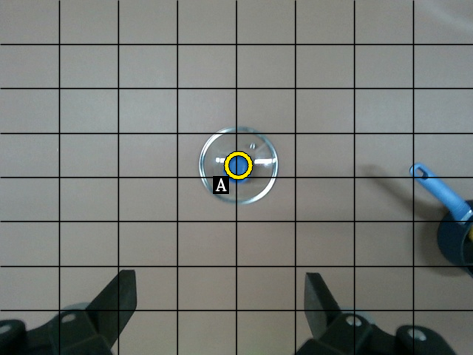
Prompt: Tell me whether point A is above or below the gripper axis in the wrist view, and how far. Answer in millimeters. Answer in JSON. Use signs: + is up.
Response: {"up_mm": 57}

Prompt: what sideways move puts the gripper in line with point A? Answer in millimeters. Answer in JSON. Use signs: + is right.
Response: {"right_mm": 9}

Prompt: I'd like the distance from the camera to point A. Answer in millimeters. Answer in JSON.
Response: {"result_mm": 578}

